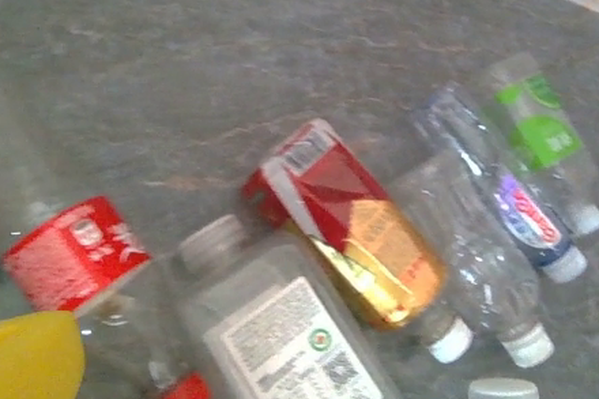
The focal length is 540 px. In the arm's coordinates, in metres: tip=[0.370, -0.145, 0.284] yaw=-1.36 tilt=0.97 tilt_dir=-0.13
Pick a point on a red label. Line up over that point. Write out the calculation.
Red label: at (349, 188)
Spot straight below the gripper: (163, 360)
Gap right in the image ≈ 0.098 m
Gap up in the image ≈ 0.101 m
Image right, in the arm's axes = (cos(yaw), sin(yaw)) = (cos(-1.36), sin(-1.36)) = (0.209, -0.978)
Image up, in the arm's axes = (-sin(yaw), cos(yaw)) = (0.978, 0.209)
Move = gap right × image right + gap up × image up = 0.098 × (0.209, -0.978) + 0.101 × (0.978, 0.209) = (0.119, -0.075) m
Goal = tip + move = (0.370, -0.145) + (0.119, -0.075) = (0.489, -0.220) m
Distance to move = √(0.119² + (-0.075)²) = 0.141 m
Lined up to begin with (within 0.02 m)? 0.141 ≥ 0.02, so no
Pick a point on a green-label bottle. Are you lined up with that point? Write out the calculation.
Green-label bottle: at (535, 125)
Spot straight below the gripper: (163, 360)
Gap right in the image ≈ 0.271 m
Gap up in the image ≈ 0.178 m
Image right, in the arm's axes = (cos(yaw), sin(yaw)) = (cos(-1.36), sin(-1.36)) = (0.209, -0.978)
Image up, in the arm's axes = (-sin(yaw), cos(yaw)) = (0.978, 0.209)
Move = gap right × image right + gap up × image up = 0.271 × (0.209, -0.978) + 0.178 × (0.978, 0.209) = (0.231, -0.228) m
Goal = tip + move = (0.370, -0.145) + (0.231, -0.228) = (0.601, -0.373) m
Distance to move = √(0.231² + (-0.228)²) = 0.325 m
Lined up (within 0.02 m)? 0.325 ≥ 0.02, so no
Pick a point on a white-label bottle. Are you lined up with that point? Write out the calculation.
White-label bottle: at (294, 350)
Spot straight below the gripper: (163, 360)
Gap right in the image ≈ 0.070 m
Gap up in the image ≈ 0.006 m
Image right, in the arm's axes = (cos(yaw), sin(yaw)) = (cos(-1.36), sin(-1.36)) = (0.209, -0.978)
Image up, in the arm's axes = (-sin(yaw), cos(yaw)) = (0.978, 0.209)
Move = gap right × image right + gap up × image up = 0.070 × (0.209, -0.978) + 0.006 × (0.978, 0.209) = (0.020, -0.067) m
Goal = tip + move = (0.370, -0.145) + (0.020, -0.067) = (0.390, -0.212) m
Distance to move = √(0.020² + (-0.067)²) = 0.070 m
Lined up (within 0.02 m)? 0.070 ≥ 0.02, so no
